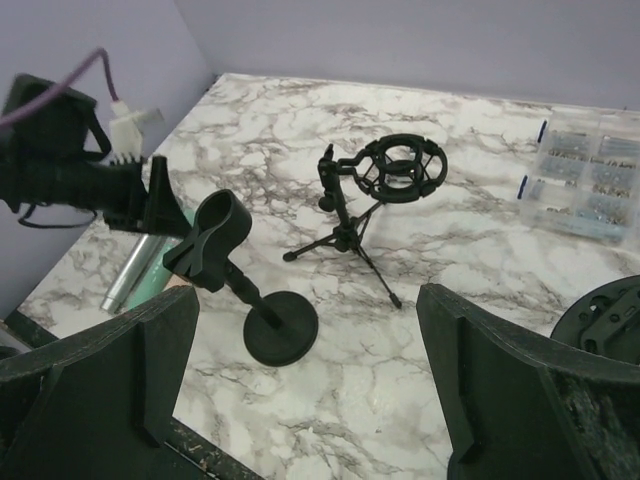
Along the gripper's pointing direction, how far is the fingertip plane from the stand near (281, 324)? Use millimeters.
about 184 millimetres
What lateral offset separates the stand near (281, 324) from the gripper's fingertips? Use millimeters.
left 50 millimetres
